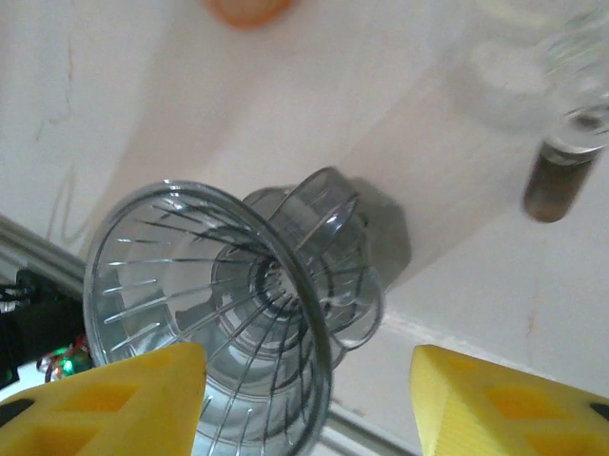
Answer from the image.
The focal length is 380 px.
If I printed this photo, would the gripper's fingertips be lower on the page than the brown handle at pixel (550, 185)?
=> yes
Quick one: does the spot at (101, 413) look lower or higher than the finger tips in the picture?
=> lower
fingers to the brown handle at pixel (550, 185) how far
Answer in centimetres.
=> 13.6 centimeters
